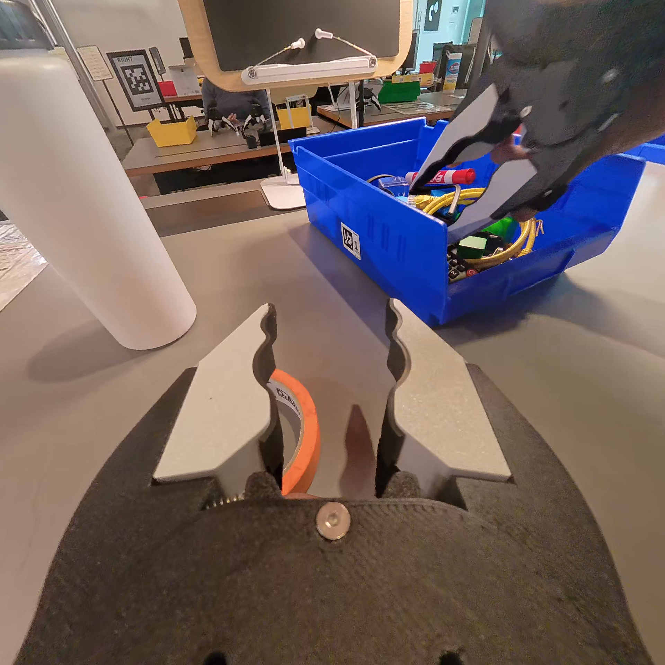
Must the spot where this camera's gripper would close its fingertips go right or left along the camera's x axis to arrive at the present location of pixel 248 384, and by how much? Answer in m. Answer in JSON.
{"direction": "left", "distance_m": 0.026}

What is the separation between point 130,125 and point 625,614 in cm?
649.5

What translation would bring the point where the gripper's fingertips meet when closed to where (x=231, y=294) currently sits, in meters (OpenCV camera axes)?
(-0.110, -0.024, 0.150)

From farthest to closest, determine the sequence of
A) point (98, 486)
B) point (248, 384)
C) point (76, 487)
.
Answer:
point (76, 487) → point (248, 384) → point (98, 486)

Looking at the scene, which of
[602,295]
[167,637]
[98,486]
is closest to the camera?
[167,637]

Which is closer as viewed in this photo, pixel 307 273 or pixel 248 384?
pixel 248 384

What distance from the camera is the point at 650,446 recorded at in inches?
6.70

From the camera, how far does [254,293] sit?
30.3 centimetres

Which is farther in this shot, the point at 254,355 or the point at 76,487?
the point at 76,487

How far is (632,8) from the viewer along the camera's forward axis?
0.12m

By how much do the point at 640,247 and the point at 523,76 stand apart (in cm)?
27.0

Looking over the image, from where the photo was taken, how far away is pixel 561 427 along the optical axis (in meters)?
0.18

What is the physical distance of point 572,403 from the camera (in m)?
0.19

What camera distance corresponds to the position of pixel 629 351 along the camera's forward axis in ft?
0.72

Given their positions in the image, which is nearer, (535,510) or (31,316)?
(535,510)

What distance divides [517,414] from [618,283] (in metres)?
0.32

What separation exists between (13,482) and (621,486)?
14.32 inches

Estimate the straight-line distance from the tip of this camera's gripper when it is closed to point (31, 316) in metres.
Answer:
0.35

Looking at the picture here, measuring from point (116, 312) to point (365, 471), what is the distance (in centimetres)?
21.8

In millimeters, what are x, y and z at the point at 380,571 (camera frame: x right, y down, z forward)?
(8, 38, 44)

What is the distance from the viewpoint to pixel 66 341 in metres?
0.26

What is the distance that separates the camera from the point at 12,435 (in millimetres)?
199

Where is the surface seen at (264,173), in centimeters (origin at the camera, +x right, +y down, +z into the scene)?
(-38.5, -90.5, 158.7)

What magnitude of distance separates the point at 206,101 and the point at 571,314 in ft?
8.32

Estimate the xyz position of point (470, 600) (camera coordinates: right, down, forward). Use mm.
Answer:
(21, 40, 41)

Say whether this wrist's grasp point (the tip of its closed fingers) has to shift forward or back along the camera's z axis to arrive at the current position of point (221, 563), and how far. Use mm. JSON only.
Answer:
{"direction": "back", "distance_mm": 107}

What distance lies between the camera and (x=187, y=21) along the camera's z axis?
38.4 cm
